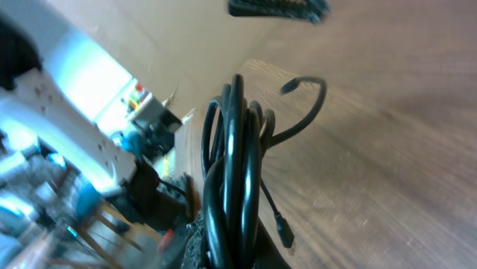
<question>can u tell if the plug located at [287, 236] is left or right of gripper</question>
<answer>right</answer>
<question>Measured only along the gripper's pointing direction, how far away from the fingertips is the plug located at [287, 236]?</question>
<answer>15.4 cm</answer>
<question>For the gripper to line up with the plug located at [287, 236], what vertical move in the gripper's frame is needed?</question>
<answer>down 17.5 cm</answer>
